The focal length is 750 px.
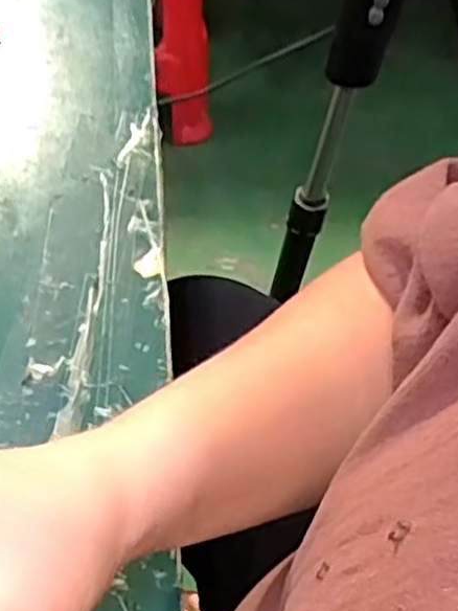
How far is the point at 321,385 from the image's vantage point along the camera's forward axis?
0.899ft

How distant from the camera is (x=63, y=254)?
15.07 inches

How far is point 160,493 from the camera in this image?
0.718 feet

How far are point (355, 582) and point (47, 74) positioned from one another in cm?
36.3

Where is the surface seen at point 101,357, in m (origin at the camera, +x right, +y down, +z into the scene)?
(-0.059, 0.025, 0.348)

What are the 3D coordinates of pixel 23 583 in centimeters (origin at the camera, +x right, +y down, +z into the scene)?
(-5.3, 7.1, 18.1)

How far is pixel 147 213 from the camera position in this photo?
40.5 cm

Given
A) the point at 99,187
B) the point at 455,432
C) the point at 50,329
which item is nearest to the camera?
the point at 455,432

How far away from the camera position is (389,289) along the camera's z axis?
0.303 m

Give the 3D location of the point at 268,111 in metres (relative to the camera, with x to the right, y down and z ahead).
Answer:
(0.071, -0.367, 1.597)

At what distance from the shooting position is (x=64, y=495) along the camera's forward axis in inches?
7.80

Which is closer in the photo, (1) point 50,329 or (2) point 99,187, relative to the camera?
(1) point 50,329

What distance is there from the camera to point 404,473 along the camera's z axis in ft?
0.685

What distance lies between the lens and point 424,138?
5.313ft

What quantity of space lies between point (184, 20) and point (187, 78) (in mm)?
100

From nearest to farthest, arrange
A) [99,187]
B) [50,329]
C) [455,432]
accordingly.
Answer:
[455,432], [50,329], [99,187]

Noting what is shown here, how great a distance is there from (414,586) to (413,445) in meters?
0.048

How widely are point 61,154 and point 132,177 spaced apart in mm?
42

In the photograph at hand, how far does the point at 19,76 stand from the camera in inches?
18.24

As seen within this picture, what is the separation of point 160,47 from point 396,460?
1.272 m

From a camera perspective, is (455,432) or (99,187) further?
(99,187)

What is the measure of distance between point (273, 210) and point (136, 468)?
1.365 m
